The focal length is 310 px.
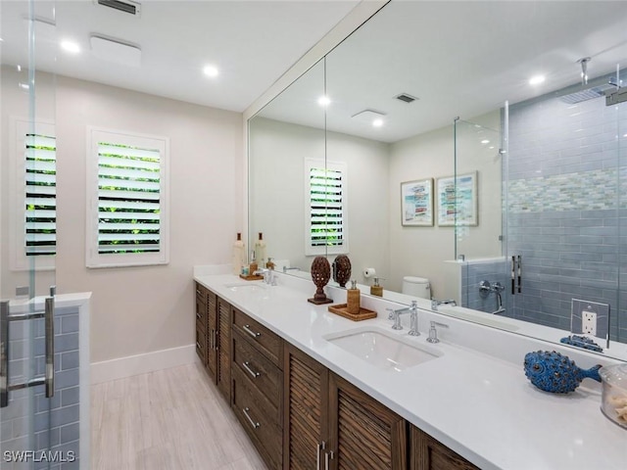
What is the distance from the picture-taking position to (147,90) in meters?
2.96

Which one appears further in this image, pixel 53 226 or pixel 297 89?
pixel 297 89

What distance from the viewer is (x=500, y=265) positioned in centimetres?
126

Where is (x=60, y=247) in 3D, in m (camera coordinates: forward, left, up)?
(2.62, 2.16, -0.10)

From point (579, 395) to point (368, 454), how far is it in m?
0.65

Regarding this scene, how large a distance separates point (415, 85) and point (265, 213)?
197 cm

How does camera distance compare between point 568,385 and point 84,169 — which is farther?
point 84,169

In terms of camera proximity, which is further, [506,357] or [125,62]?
[125,62]

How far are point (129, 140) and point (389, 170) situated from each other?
2.53m

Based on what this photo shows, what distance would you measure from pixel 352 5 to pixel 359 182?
1.05m

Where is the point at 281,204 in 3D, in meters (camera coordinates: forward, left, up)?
(2.96, 0.31, 0.30)

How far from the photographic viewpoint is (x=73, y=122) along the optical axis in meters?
2.70

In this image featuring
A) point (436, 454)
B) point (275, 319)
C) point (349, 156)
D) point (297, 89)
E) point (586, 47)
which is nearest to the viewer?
point (436, 454)

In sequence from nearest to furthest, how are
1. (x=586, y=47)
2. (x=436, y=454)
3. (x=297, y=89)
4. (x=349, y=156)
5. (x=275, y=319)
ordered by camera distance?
(x=436, y=454), (x=586, y=47), (x=275, y=319), (x=349, y=156), (x=297, y=89)

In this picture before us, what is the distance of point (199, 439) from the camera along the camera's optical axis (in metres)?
2.03

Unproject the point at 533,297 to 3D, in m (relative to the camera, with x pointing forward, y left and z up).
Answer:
(1.16, -0.83, -0.23)

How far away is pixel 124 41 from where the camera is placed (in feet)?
7.15

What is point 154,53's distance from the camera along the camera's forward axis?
2.33 m

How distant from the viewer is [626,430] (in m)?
0.74

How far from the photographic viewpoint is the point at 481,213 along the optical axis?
136 centimetres

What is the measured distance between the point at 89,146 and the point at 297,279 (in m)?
2.20

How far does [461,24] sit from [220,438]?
8.90 ft

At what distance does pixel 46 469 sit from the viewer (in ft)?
4.80
